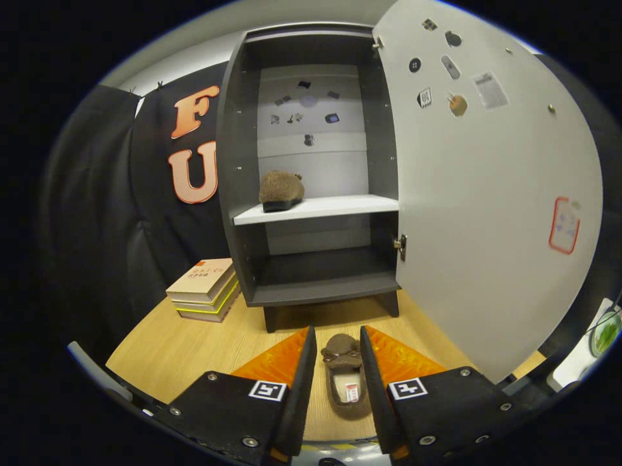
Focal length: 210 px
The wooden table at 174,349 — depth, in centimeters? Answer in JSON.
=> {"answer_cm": 37.0}
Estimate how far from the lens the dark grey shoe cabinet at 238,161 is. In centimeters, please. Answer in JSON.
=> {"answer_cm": 42.2}
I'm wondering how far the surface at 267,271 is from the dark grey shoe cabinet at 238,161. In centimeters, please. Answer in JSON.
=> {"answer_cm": 32.4}
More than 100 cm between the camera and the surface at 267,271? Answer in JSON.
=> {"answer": false}
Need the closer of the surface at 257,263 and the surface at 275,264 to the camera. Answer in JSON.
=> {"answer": "surface at 257,263"}
